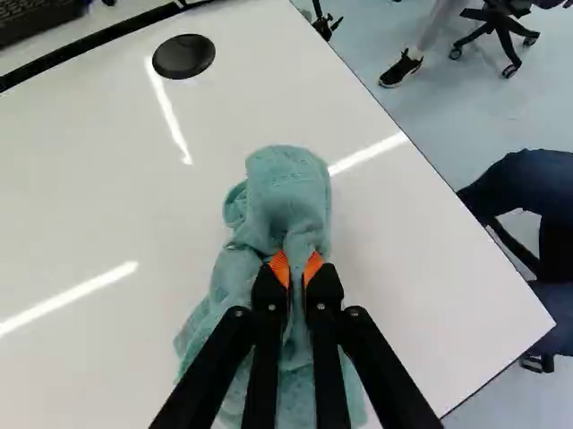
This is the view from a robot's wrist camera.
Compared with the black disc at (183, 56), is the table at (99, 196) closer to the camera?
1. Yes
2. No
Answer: 1
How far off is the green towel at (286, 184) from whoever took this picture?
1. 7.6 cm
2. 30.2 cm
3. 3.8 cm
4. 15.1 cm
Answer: 4
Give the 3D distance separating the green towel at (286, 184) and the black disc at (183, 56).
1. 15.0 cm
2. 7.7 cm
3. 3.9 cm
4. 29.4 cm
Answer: 4
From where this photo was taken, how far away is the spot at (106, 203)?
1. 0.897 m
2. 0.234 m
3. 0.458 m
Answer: 2
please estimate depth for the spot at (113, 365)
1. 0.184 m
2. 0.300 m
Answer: 1
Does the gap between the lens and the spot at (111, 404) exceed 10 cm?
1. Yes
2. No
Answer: 1
